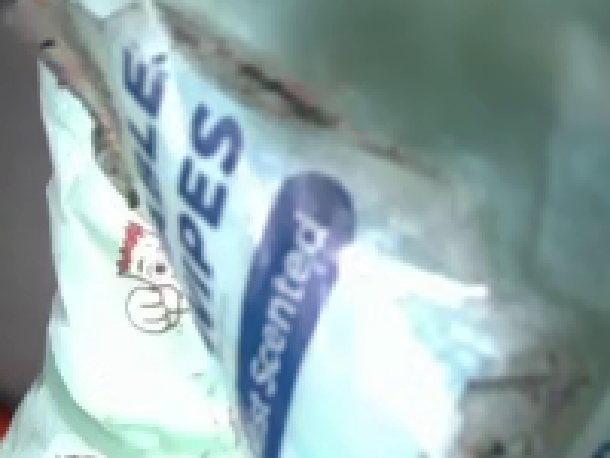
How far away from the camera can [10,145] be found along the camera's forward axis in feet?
0.462

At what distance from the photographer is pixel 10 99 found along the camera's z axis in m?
0.137

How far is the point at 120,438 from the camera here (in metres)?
0.132

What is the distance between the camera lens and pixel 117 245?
119 millimetres

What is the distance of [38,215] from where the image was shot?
14.5 cm

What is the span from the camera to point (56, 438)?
0.137 meters

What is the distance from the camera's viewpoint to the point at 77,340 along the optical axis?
0.127 metres
